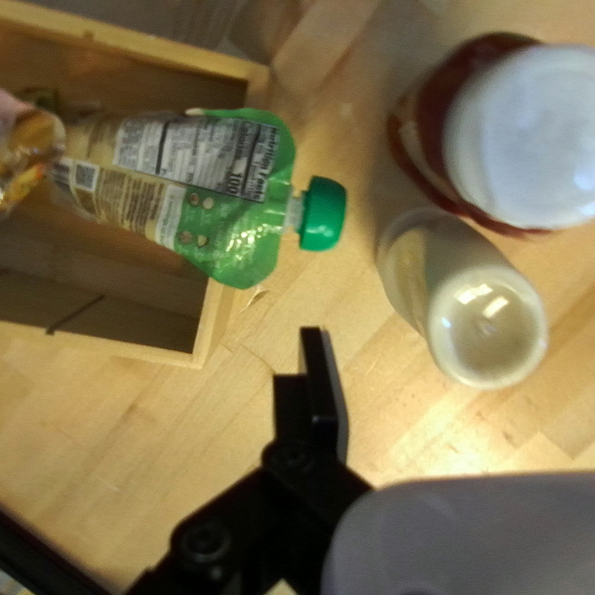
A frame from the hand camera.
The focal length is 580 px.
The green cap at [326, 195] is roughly 0.02 m across.
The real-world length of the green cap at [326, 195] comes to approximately 0.03 m.
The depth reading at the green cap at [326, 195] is 0.24 m.
